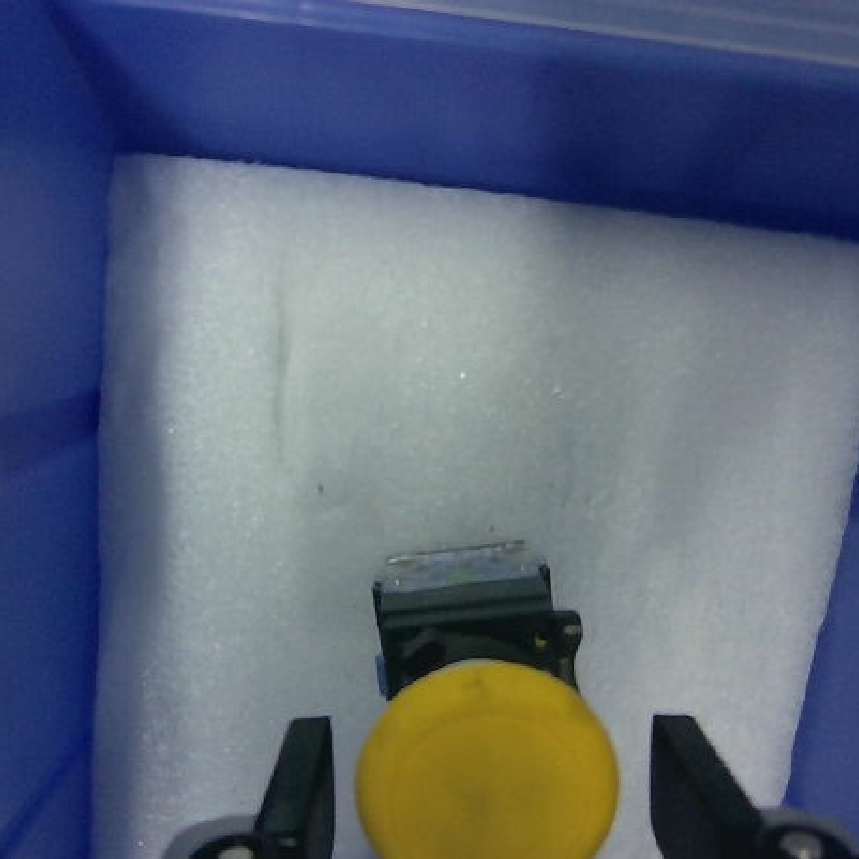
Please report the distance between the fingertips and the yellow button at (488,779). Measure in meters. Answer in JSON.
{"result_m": 0.041}
